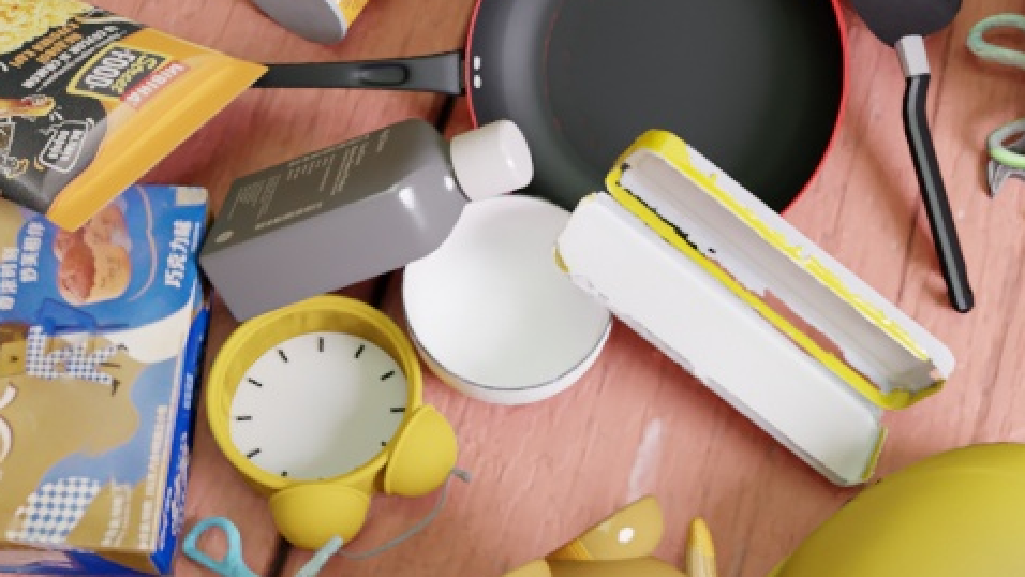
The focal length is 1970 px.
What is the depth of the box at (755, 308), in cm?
102.2
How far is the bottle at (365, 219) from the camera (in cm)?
104.2
